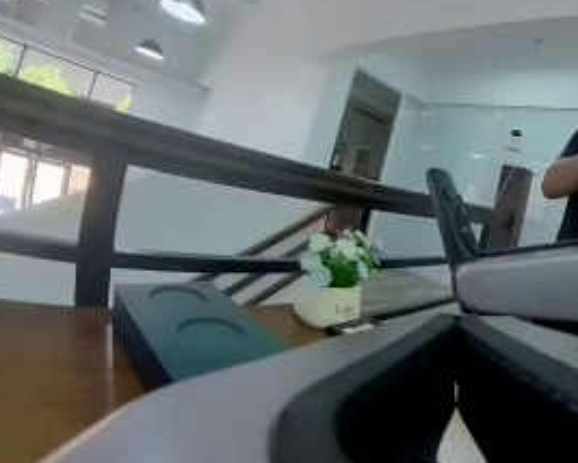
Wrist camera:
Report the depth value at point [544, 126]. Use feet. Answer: Around 8.3 feet
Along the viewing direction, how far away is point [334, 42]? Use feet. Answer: Around 9.1 feet
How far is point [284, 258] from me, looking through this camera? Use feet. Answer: Around 2.6 feet
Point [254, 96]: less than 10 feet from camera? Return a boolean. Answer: False
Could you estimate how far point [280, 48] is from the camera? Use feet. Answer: Around 12.1 feet
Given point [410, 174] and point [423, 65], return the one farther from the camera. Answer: Point [410, 174]
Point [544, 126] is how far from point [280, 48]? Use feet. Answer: Around 10.6 feet
